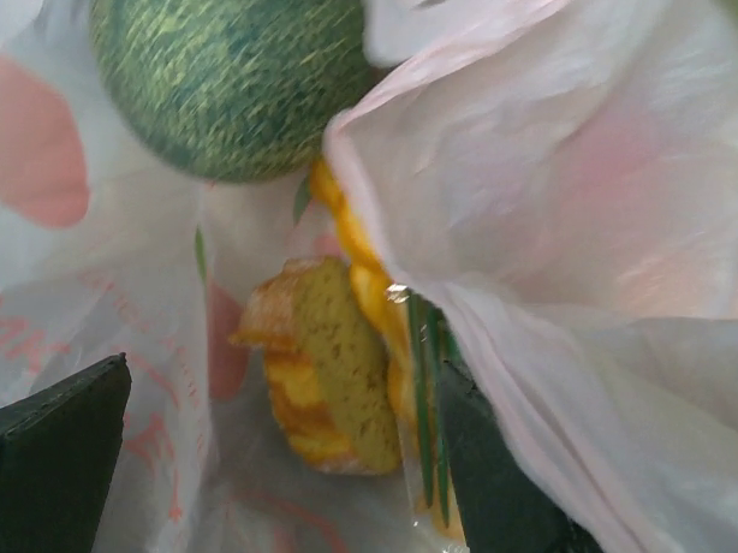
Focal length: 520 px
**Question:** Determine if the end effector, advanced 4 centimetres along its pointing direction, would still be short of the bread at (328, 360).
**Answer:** yes

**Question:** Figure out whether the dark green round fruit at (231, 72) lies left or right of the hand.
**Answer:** left

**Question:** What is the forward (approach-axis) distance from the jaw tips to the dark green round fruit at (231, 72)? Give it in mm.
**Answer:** 102

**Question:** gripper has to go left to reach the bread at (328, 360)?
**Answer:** no

